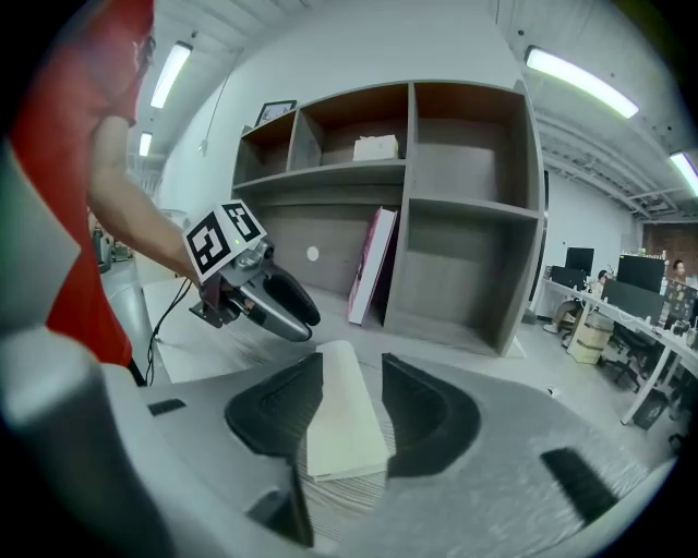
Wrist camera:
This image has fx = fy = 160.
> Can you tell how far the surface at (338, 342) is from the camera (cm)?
Estimated at 23.2 centimeters.
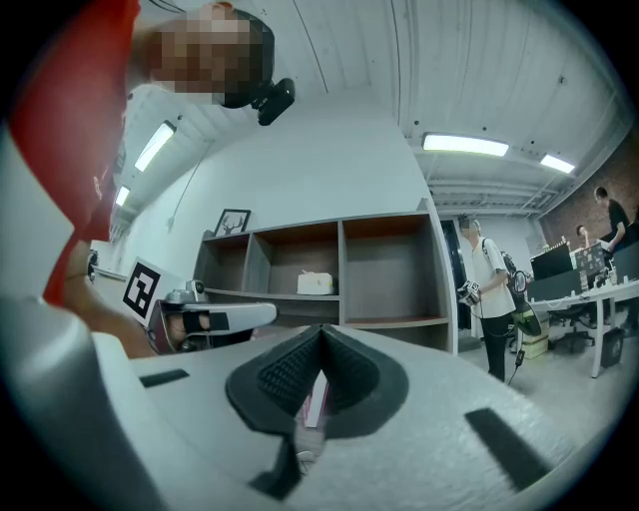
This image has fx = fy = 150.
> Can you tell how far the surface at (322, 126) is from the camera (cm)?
Estimated at 85.5 centimeters.
